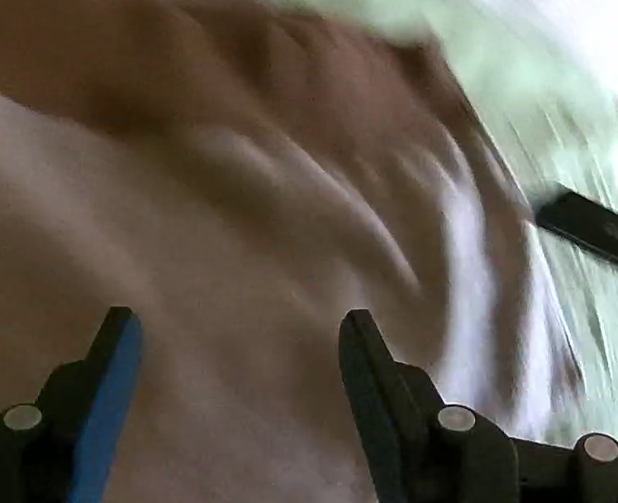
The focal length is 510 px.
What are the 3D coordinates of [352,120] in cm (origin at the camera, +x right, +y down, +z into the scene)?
(2.6, -7.4, 28.7)

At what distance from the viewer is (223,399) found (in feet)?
0.637

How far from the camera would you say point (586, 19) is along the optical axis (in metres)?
0.548

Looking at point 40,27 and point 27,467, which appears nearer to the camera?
point 27,467

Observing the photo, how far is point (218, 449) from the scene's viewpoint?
0.613 feet

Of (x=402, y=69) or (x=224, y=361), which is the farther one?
(x=402, y=69)

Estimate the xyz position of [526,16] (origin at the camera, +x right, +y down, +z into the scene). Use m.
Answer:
(0.255, -0.253, 0.496)

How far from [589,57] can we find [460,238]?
1.756 ft

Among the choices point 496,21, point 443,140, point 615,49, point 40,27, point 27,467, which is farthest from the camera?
point 615,49

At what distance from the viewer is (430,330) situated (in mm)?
257

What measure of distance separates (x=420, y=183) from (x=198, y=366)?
0.179m

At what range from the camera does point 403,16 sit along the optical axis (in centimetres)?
38.4

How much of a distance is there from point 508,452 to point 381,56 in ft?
1.037

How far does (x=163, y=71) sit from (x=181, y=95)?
1.5 centimetres

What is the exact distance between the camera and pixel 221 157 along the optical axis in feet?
0.753

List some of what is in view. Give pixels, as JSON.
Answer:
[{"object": "brown band", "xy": [102, 45]}]

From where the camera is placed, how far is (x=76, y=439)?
0.071m

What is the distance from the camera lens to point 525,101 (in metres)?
0.491
